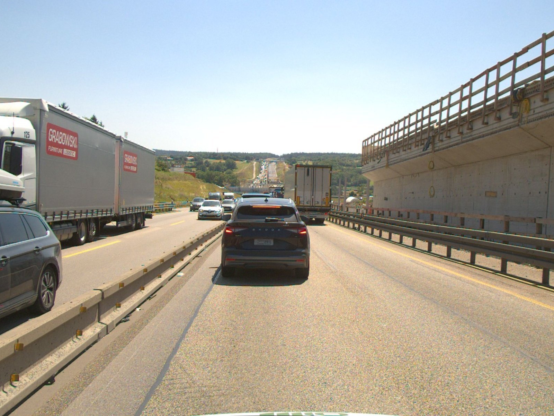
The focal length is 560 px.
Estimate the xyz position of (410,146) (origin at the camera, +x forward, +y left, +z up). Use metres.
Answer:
(32.59, -7.80, 3.39)

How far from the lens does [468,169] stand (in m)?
26.4

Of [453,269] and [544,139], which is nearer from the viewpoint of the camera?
[453,269]

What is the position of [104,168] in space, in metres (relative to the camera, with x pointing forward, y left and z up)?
(20.93, 6.49, 1.40)

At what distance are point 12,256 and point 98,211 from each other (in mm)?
14252

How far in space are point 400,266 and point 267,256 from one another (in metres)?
4.95

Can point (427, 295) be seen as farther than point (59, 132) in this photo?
No

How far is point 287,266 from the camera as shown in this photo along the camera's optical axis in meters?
10.6

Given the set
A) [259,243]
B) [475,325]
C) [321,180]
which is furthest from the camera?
[321,180]

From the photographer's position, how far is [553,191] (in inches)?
732

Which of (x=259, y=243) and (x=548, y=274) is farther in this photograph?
(x=548, y=274)

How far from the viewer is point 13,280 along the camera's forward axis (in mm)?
6457

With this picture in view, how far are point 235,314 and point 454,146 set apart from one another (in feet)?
65.0

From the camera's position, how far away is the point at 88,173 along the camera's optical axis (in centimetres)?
1912

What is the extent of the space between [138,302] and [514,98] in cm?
1548

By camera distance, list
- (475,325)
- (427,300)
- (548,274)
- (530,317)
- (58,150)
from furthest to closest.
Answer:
(58,150)
(548,274)
(427,300)
(530,317)
(475,325)

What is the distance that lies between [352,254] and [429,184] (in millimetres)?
16860

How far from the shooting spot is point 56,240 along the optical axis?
320 inches

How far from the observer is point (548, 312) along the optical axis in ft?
27.1

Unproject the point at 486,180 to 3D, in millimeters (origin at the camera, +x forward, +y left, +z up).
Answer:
(24287, -9082, 1119)

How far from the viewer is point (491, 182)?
23.7 m

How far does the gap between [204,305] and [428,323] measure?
10.5ft

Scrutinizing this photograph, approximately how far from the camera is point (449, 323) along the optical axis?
23.8ft
